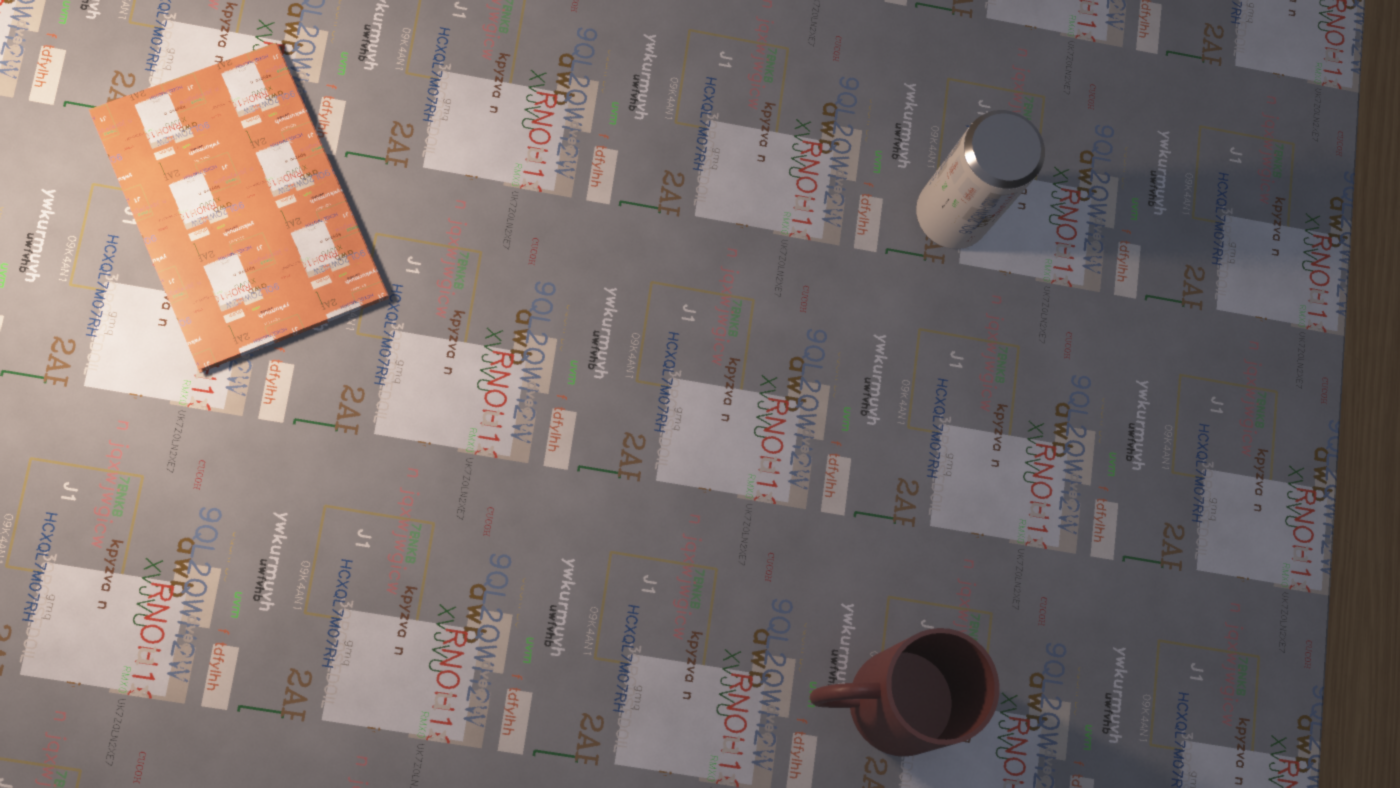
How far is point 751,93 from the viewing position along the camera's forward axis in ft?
4.716

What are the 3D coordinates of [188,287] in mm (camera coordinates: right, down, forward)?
(-332, -69, 1339)

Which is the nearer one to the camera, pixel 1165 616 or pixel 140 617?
pixel 140 617

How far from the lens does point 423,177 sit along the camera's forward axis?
1389mm

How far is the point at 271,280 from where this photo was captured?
53.07 inches

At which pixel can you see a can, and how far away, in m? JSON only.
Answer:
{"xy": [980, 179], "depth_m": 1.306}

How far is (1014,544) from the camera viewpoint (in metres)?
1.387

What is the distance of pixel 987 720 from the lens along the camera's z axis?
1.247 meters

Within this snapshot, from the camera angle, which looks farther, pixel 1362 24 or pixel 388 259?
pixel 1362 24

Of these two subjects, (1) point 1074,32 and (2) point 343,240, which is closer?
(2) point 343,240

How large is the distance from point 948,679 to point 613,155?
419 millimetres

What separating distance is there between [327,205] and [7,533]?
0.958ft

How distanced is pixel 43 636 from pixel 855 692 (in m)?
0.505

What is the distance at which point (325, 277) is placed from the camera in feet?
4.441

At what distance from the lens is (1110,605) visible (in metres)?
1.386

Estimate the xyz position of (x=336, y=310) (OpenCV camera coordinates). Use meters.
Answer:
(-0.238, -0.055, 1.349)

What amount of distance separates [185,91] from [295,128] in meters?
0.076

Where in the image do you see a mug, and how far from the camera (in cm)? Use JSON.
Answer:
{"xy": [924, 692], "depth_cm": 135.0}

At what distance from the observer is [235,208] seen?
1356 mm
